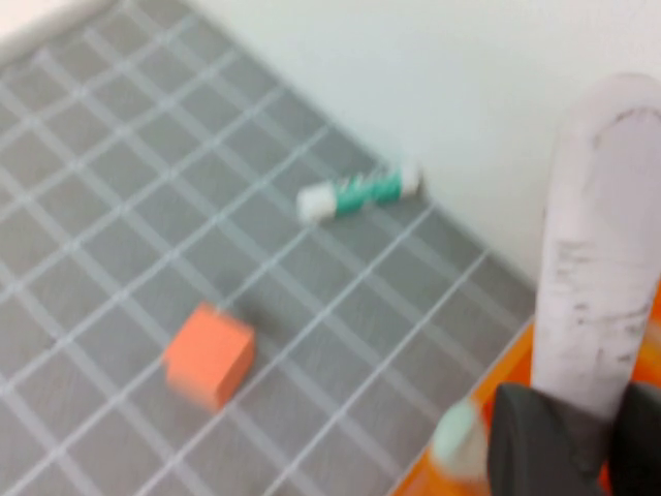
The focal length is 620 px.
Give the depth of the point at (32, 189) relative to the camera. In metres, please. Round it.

Roughly 0.42 m.

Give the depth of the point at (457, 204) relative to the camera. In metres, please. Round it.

Roughly 0.42 m.

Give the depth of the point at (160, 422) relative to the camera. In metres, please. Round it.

Roughly 0.35 m.

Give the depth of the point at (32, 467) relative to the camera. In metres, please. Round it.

Roughly 0.33 m.

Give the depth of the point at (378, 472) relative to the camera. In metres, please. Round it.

Roughly 0.35 m.

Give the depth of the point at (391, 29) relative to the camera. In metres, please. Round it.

Roughly 0.36 m.

